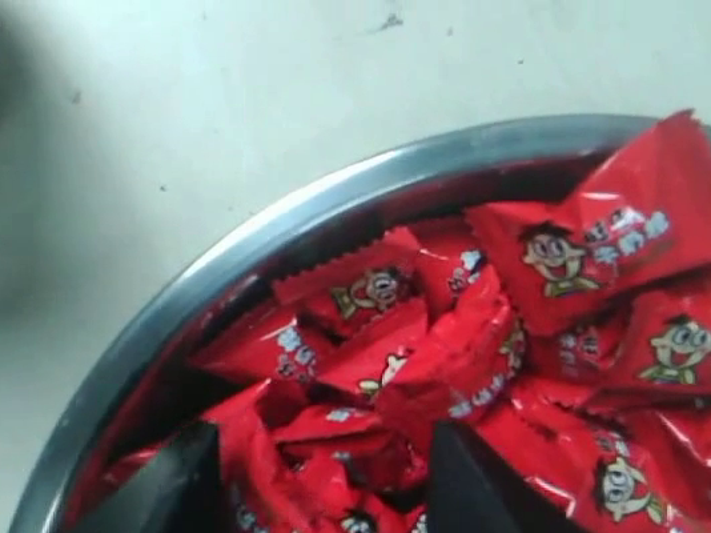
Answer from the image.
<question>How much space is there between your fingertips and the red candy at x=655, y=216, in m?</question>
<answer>~0.074 m.</answer>
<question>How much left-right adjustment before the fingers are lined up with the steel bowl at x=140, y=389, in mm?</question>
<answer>36 mm left.</answer>
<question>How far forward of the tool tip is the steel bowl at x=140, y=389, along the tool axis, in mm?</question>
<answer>~12 mm.</answer>
